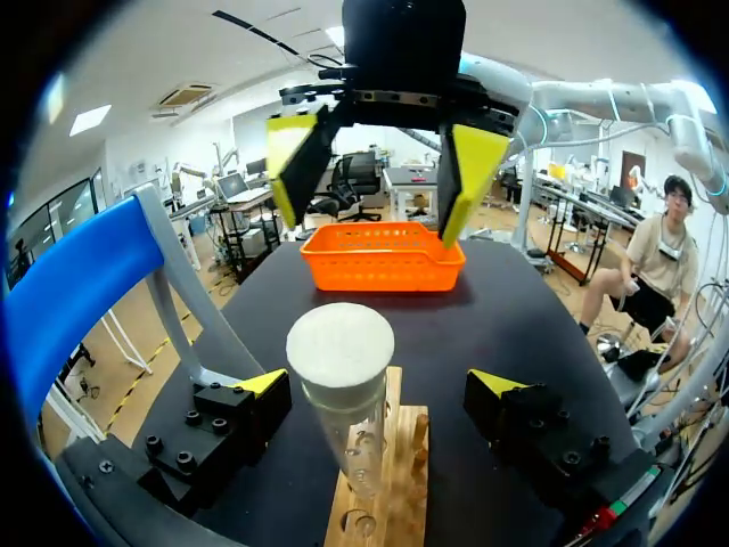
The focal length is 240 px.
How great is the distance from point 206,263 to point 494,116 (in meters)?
3.258

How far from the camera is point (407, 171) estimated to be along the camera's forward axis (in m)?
2.166

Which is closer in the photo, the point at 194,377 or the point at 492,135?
the point at 492,135

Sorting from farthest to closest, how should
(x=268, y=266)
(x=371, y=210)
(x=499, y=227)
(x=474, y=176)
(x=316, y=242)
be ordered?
(x=371, y=210), (x=499, y=227), (x=268, y=266), (x=316, y=242), (x=474, y=176)

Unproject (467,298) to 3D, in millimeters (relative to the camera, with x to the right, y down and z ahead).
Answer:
(167, 24, 420)

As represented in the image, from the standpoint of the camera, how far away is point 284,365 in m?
0.309

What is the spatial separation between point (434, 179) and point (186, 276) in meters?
1.872

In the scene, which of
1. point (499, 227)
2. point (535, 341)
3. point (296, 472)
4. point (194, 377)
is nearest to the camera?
point (296, 472)

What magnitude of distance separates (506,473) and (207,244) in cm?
417.2

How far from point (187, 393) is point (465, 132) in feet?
1.377

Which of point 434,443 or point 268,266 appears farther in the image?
point 268,266

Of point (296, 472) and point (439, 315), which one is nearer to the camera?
point (296, 472)

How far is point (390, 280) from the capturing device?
17.00 inches

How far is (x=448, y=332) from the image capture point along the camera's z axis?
1.149 ft

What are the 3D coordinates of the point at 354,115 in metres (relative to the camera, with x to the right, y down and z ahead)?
(-0.013, -0.105, 0.123)

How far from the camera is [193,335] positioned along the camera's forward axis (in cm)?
142.9

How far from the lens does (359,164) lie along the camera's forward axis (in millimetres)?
2911

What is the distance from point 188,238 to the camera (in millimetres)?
2204

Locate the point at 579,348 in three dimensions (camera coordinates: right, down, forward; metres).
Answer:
(0.333, 0.104, 0.282)

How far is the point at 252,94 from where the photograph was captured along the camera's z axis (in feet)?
9.897

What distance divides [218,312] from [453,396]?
0.271 m

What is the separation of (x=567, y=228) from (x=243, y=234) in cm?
461.6

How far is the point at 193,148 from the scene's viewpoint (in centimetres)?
344.1
